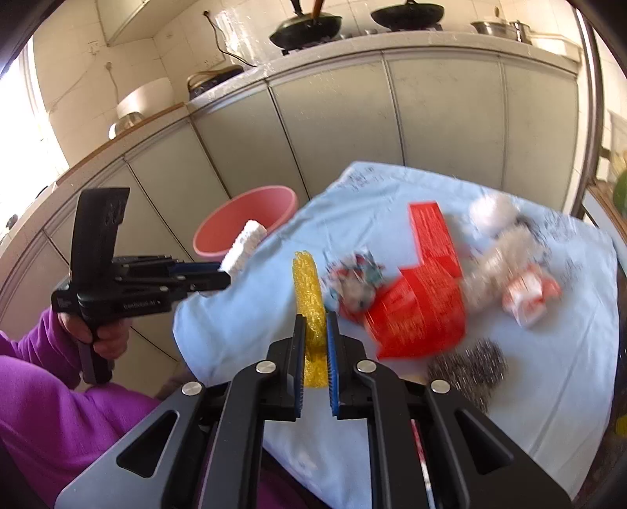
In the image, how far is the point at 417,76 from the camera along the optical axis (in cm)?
53.0

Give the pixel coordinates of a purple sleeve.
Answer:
[49, 347]

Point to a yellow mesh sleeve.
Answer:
(310, 298)

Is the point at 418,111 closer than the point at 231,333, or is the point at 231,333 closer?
the point at 231,333

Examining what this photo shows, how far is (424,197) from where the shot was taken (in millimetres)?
345

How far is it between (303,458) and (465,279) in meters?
0.214

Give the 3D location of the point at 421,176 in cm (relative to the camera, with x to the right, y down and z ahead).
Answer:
(18.5, -14.3, 37.4)

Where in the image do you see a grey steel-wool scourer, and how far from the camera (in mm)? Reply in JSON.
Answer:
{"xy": [466, 368], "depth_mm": 142}

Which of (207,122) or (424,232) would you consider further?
(207,122)

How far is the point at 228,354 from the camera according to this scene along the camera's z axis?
0.246 meters

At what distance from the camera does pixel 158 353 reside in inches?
26.43

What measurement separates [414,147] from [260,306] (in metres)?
0.735

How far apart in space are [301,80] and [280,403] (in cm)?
84.6

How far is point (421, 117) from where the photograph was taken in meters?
0.627

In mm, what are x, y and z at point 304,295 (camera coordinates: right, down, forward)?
(-6, 22, 139)

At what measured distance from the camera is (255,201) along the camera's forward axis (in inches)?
21.21

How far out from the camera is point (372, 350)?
8.31 inches

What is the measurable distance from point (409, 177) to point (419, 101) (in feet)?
1.450

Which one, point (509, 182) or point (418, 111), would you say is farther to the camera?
point (509, 182)

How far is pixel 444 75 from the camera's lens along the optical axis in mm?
496
